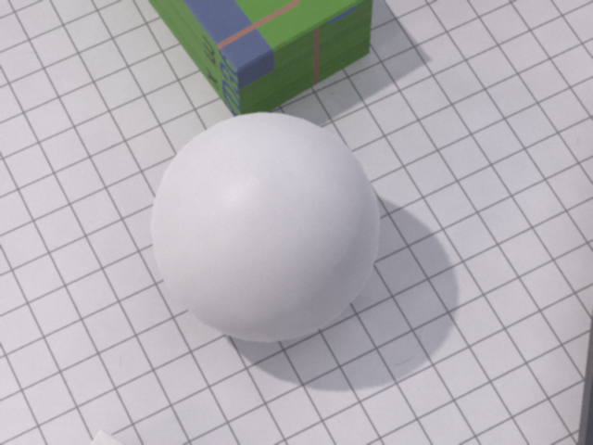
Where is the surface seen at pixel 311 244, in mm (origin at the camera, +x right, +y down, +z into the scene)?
(4, 6, 391)

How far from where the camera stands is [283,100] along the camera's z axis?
475 mm

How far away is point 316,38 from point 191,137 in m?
0.054

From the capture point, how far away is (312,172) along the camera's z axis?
0.395 metres

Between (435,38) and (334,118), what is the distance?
0.046 meters

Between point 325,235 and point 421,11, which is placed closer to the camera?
point 325,235

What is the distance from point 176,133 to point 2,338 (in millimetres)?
88

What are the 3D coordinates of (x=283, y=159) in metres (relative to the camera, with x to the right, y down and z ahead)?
(-0.003, -0.017, 0.394)

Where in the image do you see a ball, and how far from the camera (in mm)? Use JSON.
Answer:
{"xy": [265, 227], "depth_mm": 388}

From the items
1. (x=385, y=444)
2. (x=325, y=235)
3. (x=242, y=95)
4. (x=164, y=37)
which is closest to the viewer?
(x=325, y=235)

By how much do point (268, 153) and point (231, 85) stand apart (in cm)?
6.7

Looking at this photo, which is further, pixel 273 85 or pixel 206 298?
pixel 273 85

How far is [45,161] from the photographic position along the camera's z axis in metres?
0.469

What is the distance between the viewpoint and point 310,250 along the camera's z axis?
0.391 meters

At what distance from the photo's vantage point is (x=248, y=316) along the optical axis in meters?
0.400

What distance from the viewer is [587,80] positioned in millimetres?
480

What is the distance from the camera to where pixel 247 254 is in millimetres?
389

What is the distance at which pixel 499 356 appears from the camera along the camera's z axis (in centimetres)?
43.9
